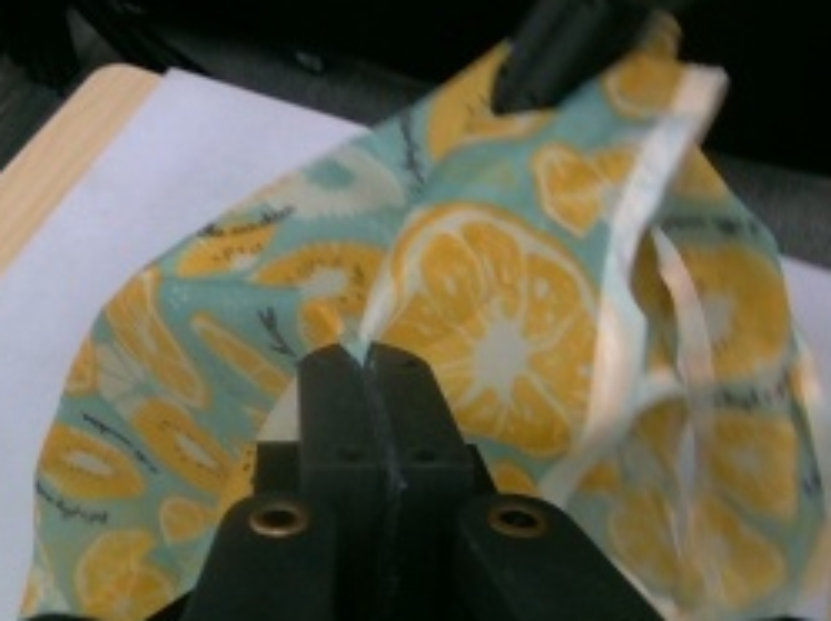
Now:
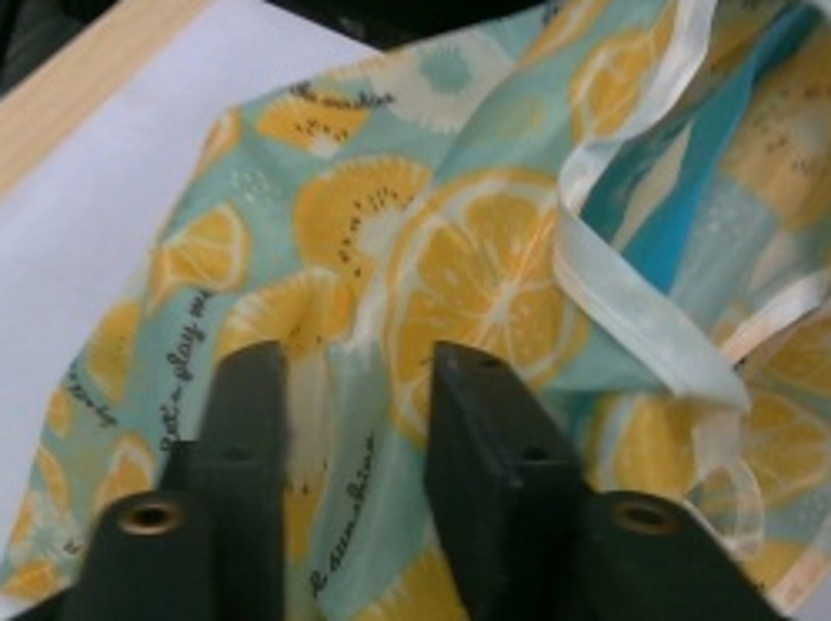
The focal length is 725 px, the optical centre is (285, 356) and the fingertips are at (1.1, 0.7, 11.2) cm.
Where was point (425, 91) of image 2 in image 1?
[320, 194]
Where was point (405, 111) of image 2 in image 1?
[307, 214]
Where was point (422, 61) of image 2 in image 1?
[307, 177]
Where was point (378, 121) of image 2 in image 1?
[286, 228]
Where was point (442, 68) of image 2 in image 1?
[327, 176]
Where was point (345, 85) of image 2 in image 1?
[246, 215]
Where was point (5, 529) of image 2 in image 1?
[14, 602]
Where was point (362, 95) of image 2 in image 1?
[264, 215]
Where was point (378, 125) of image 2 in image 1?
[287, 230]
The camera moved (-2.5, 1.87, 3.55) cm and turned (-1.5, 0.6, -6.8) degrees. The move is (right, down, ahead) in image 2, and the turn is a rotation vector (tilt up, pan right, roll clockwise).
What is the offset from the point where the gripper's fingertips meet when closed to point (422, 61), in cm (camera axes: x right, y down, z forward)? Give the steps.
Match in image 1: (307, 177)
Lens distortion: small
Without the rotation = (307, 177) rotated by (1.5, -0.6, 6.8) degrees = (322, 160)
Disparity in x = 322 - 422 = -100 px
Pixels from centre = 322 - 285 = 37 px
Depth = (focal length · move right - pixels from centre · move ahead) / disparity = (725 · (-2.5) - 37 · 3.55) / (-100) = (-1812.5 - 131.35) / (-100) = -1943.85 / (-100) = 19.4 cm
Right of the camera = (x - centre x) · depth / focal length = (422 - 285) · 19.4 / 725 = 3.7 cm
Down from the camera = (y - centre y) · depth / focal length = (61 - 356) · 19.4 / 725 = -7.9 cm
From the fingertips = (right, down, depth) - fingertips = (3.7, -7.9, 19.4) - (1.1, 0.7, 11.2) = (2.6, -8.6, 8.2) cm
Between the fingers? no
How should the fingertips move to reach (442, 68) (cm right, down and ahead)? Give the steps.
Match in image 1: (327, 176)
Lens distortion: small
Without the rotation = (327, 176) rotated by (1.5, -0.6, 6.8) degrees = (342, 162)
Disparity in x = 342 - 442 = -100 px
Pixels from centre = 342 - 285 = 57 px
Depth = (focal length · move right - pixels from centre · move ahead) / disparity = (725 · (-2.5) - 57 · 3.55) / (-100) = (-1812.5 - 202.35) / (-100) = -2014.85 / (-100) = 20.1 cm
Right of the camera = (x - centre x) · depth / focal length = (442 - 285) · 20.1 / 725 = 4.4 cm
Down from the camera = (y - centre y) · depth / focal length = (68 - 356) · 20.1 / 725 = -8.0 cm
From the fingertips = (right, down, depth) - fingertips = (4.4, -8.0, 20.1) - (1.1, 0.7, 11.2) = (3.3, -8.7, 8.9) cm
Between the fingers? no
